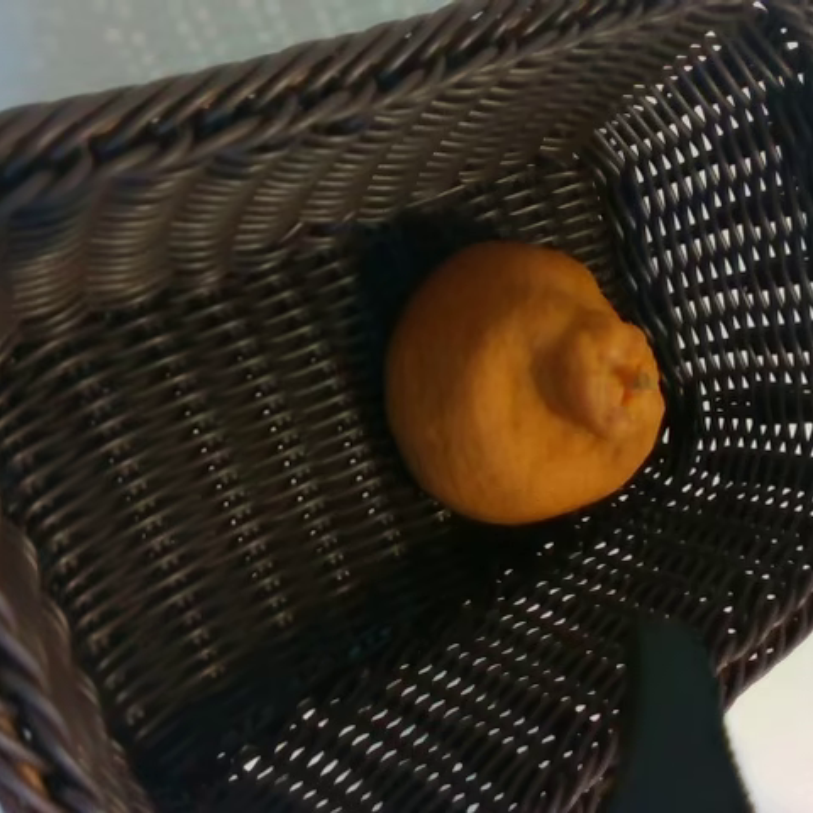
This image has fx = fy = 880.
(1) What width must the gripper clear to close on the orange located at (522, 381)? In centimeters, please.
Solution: 5.7 centimeters.
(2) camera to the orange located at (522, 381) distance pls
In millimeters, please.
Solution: 183 millimeters.
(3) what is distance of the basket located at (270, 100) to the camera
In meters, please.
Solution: 0.131 meters.
